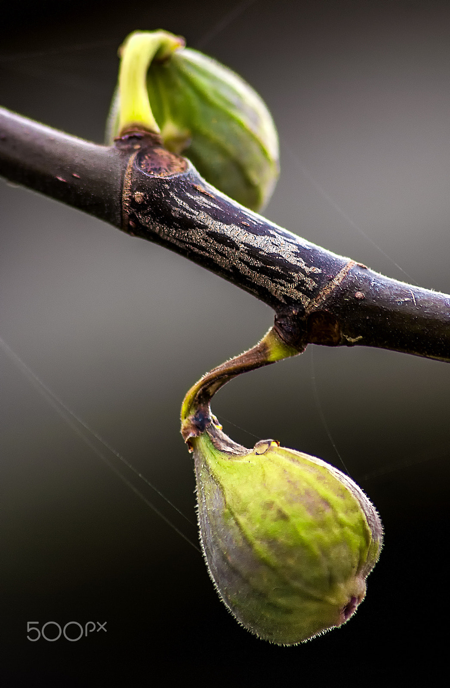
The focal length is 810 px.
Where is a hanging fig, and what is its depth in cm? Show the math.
Position in the image: (278, 521)
Edge pixels: (212, 373), (325, 629)
Apparent size = sqrt((325 - 212)**2 + (629 - 373)**2) = 280 px
Real size ~ 3.1 cm
Distance = focal length * real size / apparent size = 810 * 3.1 / 280 = 9.0 cm
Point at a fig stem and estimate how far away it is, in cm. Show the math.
Position in the image: (223, 376)
Edge pixels: (181, 421), (280, 337)
Apparent size = sqrt((280 - 181)**2 + (421 - 337)**2) = 130 px
Real size ~ 1.4 cm
Distance = focal length * real size / apparent size = 810 * 1.4 / 130 = 8.7 cm
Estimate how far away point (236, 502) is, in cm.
9.1
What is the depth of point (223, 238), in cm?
8.5
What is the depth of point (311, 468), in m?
0.089
